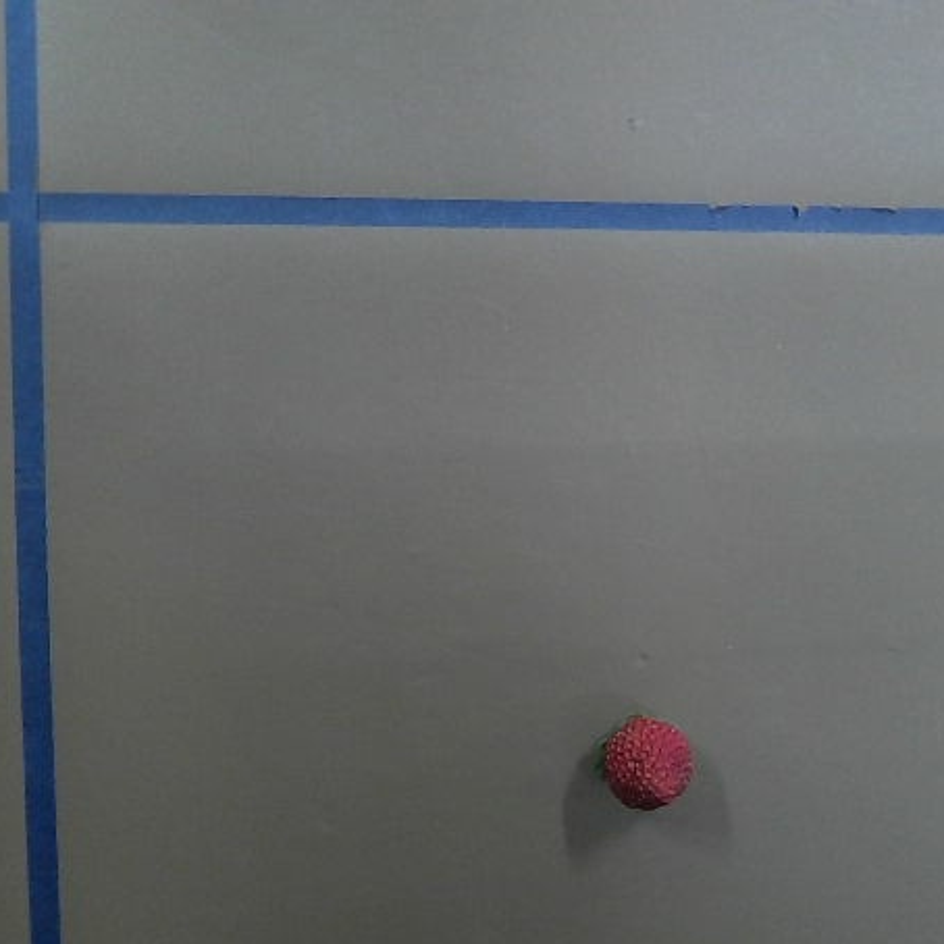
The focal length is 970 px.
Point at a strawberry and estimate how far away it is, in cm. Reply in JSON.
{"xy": [645, 753], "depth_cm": 31.9}
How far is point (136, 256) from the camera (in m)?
0.323
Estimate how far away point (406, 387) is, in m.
0.335
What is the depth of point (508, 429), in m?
0.339
